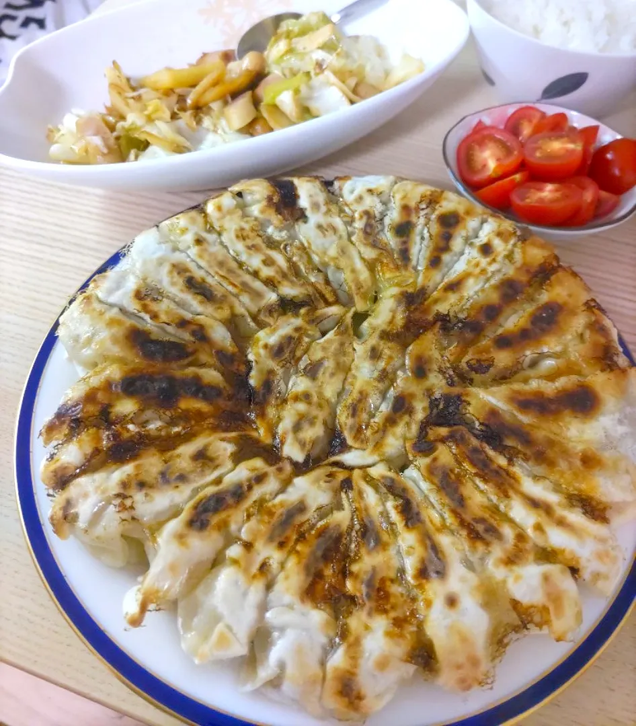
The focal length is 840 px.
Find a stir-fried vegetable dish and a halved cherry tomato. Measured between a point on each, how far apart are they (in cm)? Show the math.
Stir-fried vegetable dish: at (230, 97), depth ≈ 46.7 cm
Halved cherry tomato: at (546, 202), depth ≈ 39.5 cm
Gap across the image ≈ 17.2 cm
Depth gap = 46.7 − 39.5 = 7.2 cm
Distance = √(gap across the image² + depth gap²) = √(17.2² + 7.2²) = 18.6 cm
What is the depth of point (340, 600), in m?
0.30
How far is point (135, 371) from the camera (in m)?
0.33
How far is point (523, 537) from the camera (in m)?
0.30
